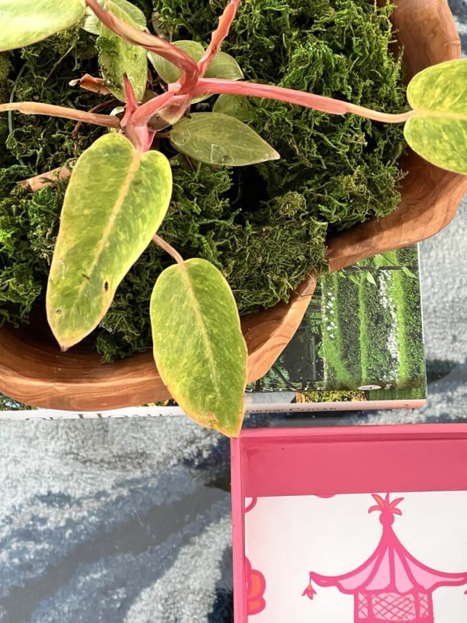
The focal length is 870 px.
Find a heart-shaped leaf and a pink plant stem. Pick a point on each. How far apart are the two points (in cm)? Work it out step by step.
Heart-shaped leaf: at (103, 231), depth: about 38.5 cm
Pink plant stem: at (293, 98), depth: about 41.8 cm
Gap across the image: about 10.9 cm
Depth gap = 41.8 - 38.5 = 3.3 cm
Total distance = sqrt(gap across the image^2 + depth gap^2) = sqrt(10.9^2 + 3.3^2) = 11.4 cm
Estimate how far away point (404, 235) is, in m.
0.488
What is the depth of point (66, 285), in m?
0.382
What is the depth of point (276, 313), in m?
0.494
